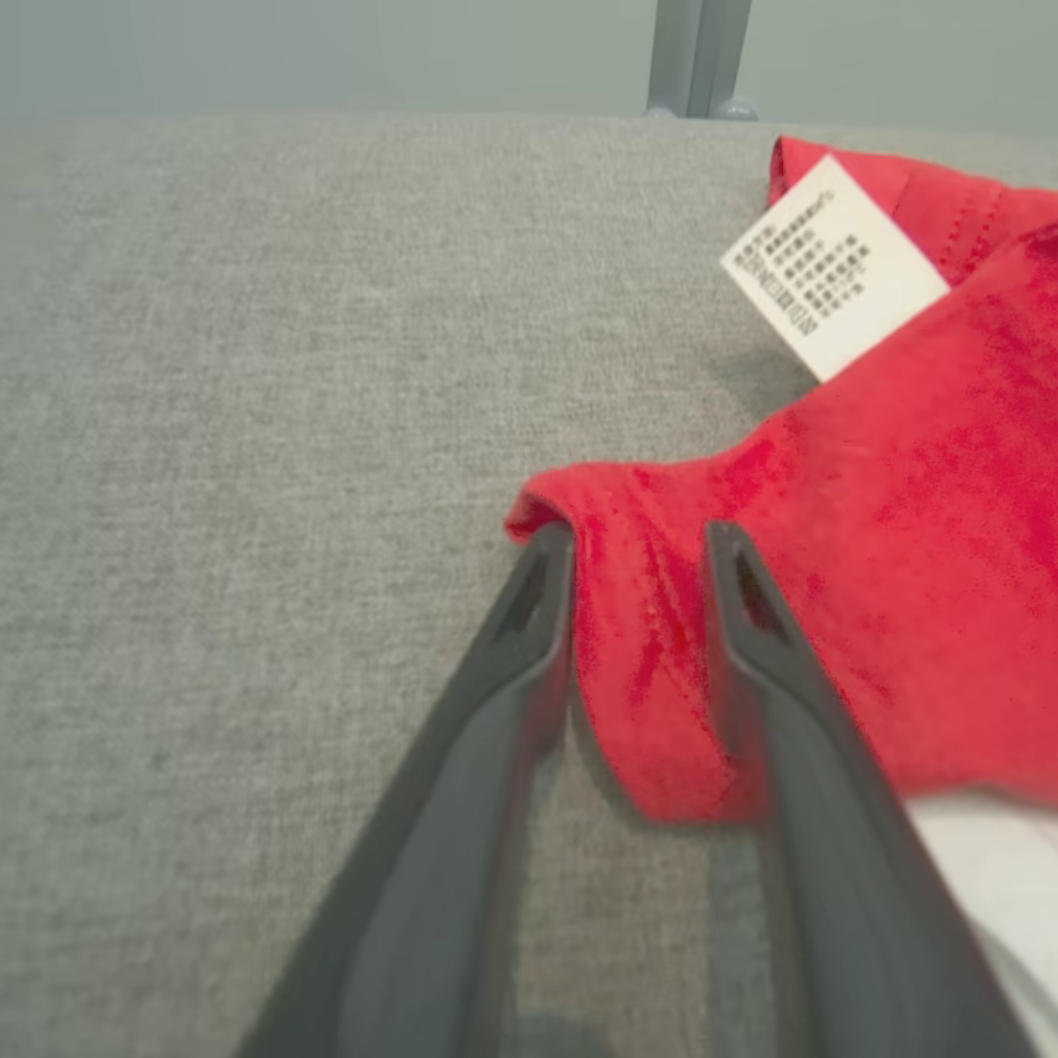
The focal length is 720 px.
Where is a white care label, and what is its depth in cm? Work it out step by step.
Position in the image: (830, 269)
Edges: (774, 206), (887, 336)
Apparent size = sqrt((887 - 774)^2 + (336 - 206)^2) = 172 px
Actual size ≈ 3.1 cm
Depth = focal length * actual size / apparent size = 720 * 3.1 / 172 = 13.0 cm
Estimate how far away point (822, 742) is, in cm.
6.9
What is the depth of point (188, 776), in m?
0.09
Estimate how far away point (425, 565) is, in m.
0.11
